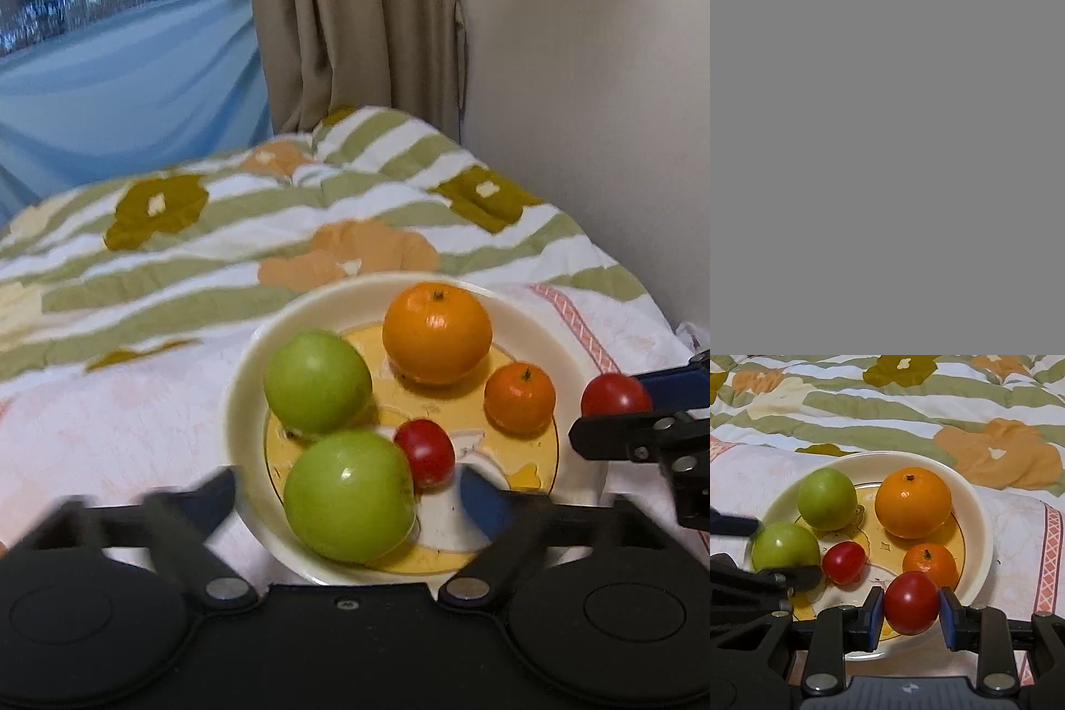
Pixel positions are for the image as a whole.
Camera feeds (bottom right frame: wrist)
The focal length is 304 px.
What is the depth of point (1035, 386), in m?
0.694
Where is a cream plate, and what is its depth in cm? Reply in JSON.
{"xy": [980, 524], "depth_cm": 23.1}
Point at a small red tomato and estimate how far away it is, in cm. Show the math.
Pixel: (844, 562)
Opposite edges: (836, 543), (854, 582)
Size in pixels = sqrt((854 - 836)^2 + (582 - 543)^2) = 43 px
True size: about 3.3 cm
Distance from the camera = focal length * true size / size in pixels = 304 * 3.3 / 43 = 23.3 cm
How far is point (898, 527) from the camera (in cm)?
23.7
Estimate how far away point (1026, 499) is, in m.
0.296
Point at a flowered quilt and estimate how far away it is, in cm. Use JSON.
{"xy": [905, 403], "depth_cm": 75.0}
